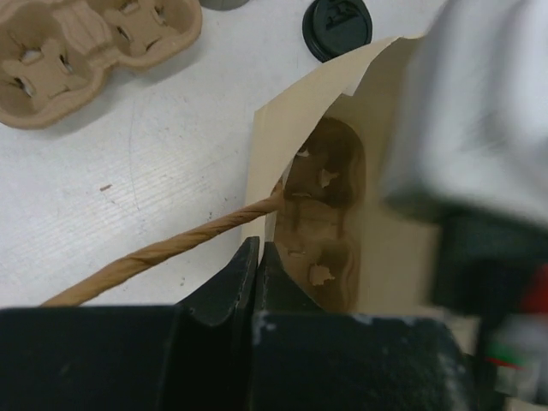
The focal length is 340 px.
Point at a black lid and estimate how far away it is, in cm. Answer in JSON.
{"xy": [337, 26], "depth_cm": 40.6}
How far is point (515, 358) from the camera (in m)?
0.10
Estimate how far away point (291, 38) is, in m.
0.41
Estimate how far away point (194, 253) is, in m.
0.38
